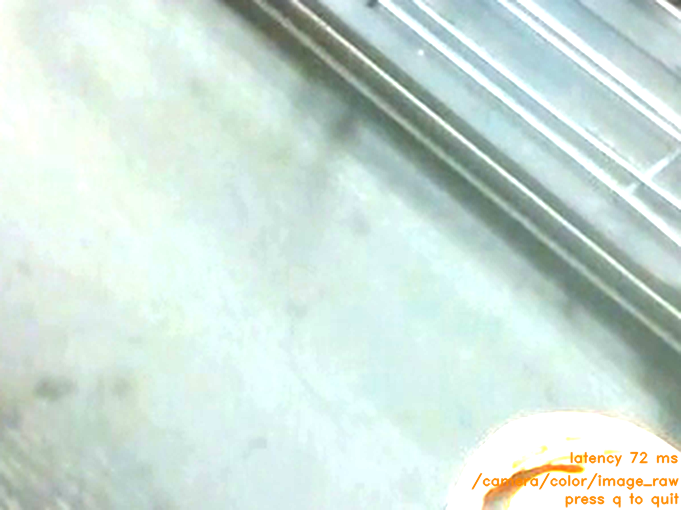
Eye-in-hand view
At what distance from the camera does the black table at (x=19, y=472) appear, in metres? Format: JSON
{"estimate_m": 0.411}

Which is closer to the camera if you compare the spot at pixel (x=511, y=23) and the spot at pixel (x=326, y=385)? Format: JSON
{"estimate": "spot at pixel (x=326, y=385)"}

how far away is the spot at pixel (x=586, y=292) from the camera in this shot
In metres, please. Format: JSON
{"estimate_m": 0.495}

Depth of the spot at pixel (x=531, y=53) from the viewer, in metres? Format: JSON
{"estimate_m": 0.556}

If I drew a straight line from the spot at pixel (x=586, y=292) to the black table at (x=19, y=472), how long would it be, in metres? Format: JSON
{"estimate_m": 0.208}

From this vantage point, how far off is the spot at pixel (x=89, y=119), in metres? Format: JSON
{"estimate_m": 0.503}

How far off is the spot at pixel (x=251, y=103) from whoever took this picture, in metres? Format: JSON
{"estimate_m": 0.523}

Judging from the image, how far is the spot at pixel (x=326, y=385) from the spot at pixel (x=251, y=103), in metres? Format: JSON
{"estimate_m": 0.126}

